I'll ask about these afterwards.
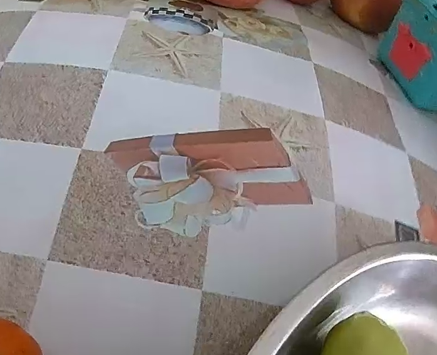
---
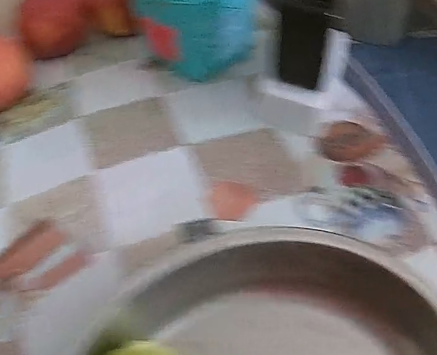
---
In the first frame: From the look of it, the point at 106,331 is 13 cm from the camera.
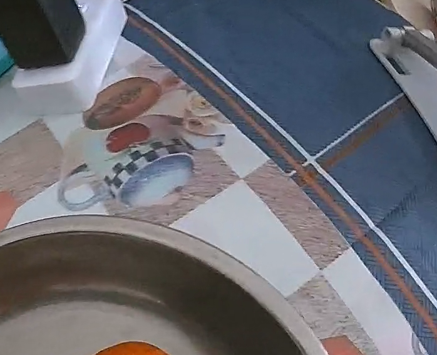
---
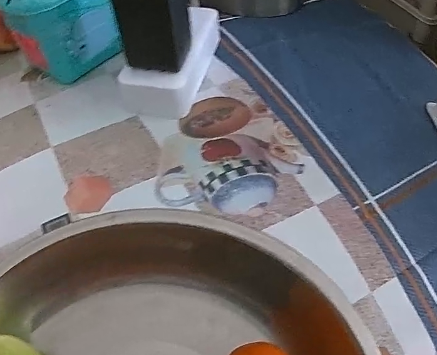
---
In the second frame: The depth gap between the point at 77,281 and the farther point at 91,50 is 14 cm.
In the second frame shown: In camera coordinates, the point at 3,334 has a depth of 18 cm.
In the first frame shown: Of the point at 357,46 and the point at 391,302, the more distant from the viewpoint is the point at 357,46.
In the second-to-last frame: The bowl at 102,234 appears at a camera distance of 15 cm.
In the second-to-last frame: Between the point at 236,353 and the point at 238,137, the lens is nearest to the point at 236,353.
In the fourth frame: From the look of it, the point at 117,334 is 18 cm from the camera.
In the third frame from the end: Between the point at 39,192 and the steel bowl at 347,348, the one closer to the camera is the steel bowl at 347,348.
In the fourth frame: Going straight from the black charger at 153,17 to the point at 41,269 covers 16 cm.
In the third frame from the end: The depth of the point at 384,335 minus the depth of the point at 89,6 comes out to -15 cm.
